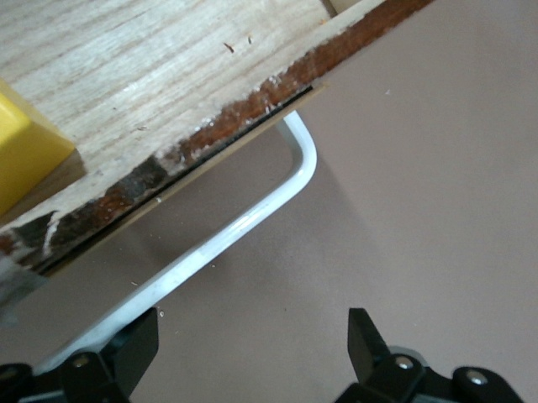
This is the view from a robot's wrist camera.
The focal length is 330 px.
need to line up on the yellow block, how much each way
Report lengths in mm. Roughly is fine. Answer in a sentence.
The lateral and vertical move bringing the gripper in line with the yellow block is 72 millimetres to the left and 86 millimetres up.
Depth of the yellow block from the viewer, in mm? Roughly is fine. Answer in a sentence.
The estimated depth of the yellow block from the camera is 111 millimetres.
